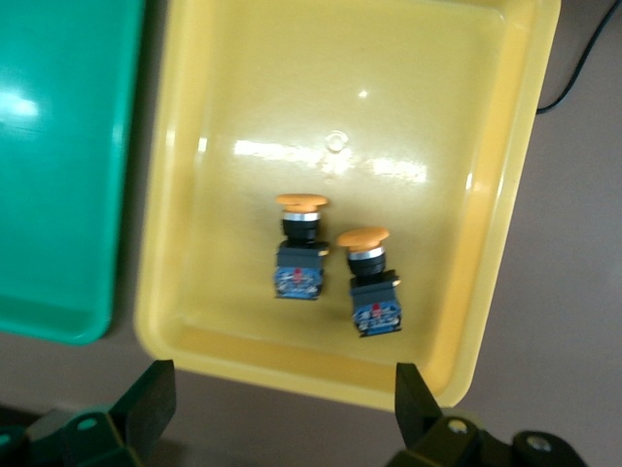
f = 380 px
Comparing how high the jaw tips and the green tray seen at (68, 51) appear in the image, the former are lower.
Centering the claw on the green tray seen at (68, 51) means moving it 18.7 cm to the left and 19.2 cm up.
